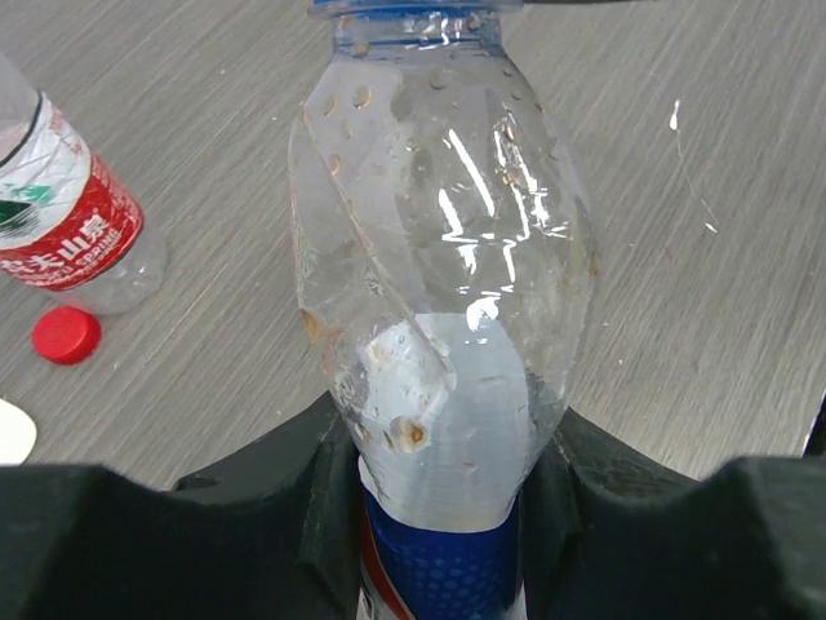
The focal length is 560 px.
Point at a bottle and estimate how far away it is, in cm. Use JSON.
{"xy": [12, 187], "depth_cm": 21.3}
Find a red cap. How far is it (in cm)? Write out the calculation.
Pixel: (66, 336)
Opposite edges: (35, 325), (97, 346)
Size in pixels = sqrt((97 - 35)^2 + (346 - 325)^2) = 65 px
Actual size: about 3.4 cm
Depth = focal length * actual size / size in pixels = 560 * 3.4 / 65 = 29.3 cm
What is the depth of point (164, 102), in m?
0.376
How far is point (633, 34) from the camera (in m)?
0.413
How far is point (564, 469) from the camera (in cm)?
8.1
